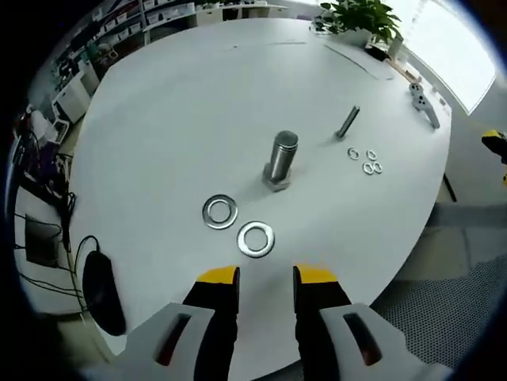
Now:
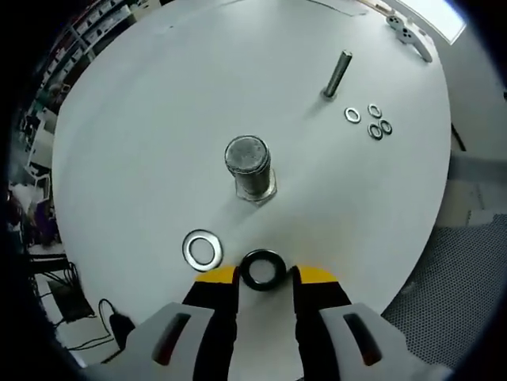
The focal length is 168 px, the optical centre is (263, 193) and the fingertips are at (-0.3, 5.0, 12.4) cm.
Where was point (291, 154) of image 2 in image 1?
[304, 167]
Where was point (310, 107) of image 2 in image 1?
[325, 140]
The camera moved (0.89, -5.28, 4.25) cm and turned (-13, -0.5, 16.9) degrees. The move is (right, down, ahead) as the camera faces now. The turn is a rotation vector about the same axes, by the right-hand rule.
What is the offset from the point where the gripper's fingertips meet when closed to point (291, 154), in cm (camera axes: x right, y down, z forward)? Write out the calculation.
Same point in image 1: (304, 167)
Lens distortion: small
Corrected for the turn = (304, 167) rotated by (13, 0.5, -16.9) degrees = (293, 114)
Disparity in y = 114 - 154 = -40 px
Pixels from centre = 114 - 193 = -79 px
Depth = (focal length × move down - pixels from centre × move ahead) / disparity = (168 × (-5.28) - (-79) × 4.25) / (-40) = (-887.04 - (-335.75)) / (-40) = -551.29 / (-40) = 13.8 cm
Right of the camera = (x - centre x) × depth / focal length = (291 - 263) × 13.8 / 168 = 2.3 cm
Down from the camera = (y - centre y) × depth / focal length = (154 - 193) × 13.8 / 168 = -3.2 cm
Offset = (right, down, depth) - fingertips = (2.3, -3.2, 13.8) - (-0.3, 5.0, 12.4) = (2.6, -8.2, 1.4) cm
Between the fingers? no
